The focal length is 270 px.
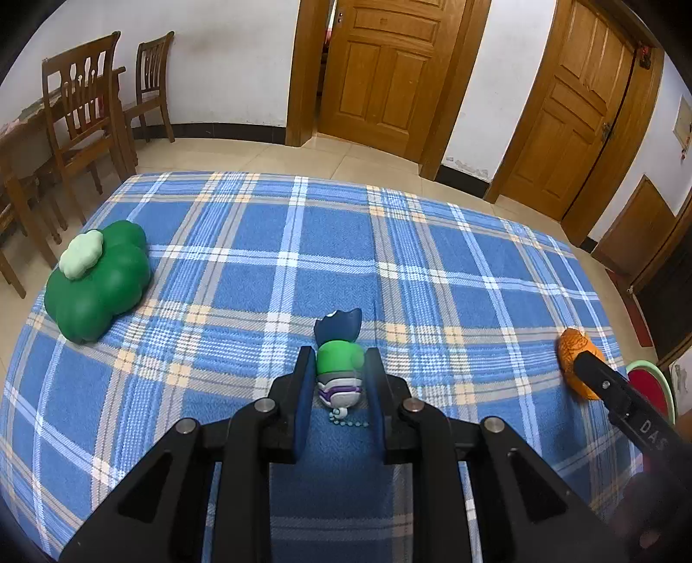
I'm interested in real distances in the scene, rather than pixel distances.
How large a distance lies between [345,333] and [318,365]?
0.061ft

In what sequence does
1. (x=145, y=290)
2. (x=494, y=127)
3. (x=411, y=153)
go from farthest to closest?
1. (x=411, y=153)
2. (x=494, y=127)
3. (x=145, y=290)

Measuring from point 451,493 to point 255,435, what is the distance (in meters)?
0.052

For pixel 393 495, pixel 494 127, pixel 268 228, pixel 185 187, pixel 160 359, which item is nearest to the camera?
pixel 393 495

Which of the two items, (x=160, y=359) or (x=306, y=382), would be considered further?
(x=160, y=359)

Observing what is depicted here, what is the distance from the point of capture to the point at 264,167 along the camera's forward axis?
1331mm

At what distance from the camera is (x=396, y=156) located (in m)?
1.659

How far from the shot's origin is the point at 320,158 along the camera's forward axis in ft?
4.816

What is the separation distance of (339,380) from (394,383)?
2.5 centimetres

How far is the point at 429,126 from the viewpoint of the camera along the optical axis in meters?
1.415

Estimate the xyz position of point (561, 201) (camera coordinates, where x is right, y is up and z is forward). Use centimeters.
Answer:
(173.8, 68.0, 150.6)

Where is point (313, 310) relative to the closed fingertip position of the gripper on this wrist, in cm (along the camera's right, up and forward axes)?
(-1.6, 2.2, 1.8)

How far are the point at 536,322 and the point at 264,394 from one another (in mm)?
197

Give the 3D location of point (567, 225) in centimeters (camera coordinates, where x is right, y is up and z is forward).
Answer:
(181.7, 49.1, 153.8)

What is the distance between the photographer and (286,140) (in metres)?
1.521

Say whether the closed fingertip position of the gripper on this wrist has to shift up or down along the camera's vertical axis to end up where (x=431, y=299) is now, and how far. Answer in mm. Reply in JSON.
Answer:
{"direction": "up", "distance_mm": 26}

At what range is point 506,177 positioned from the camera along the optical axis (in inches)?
53.38

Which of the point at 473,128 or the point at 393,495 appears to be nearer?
the point at 393,495

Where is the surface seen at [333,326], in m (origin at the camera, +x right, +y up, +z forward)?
(-0.004, -0.018, 0.119)

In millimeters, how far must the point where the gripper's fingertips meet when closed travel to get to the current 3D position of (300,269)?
63

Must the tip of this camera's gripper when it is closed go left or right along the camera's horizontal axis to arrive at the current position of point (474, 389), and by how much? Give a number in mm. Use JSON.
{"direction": "right", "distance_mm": 74}

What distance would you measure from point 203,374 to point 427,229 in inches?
7.66

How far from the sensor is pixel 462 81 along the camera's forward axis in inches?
39.19

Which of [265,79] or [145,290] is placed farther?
[265,79]

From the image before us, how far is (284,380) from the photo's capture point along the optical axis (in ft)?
0.297

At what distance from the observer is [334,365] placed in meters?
0.108

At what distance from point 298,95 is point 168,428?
1.706m
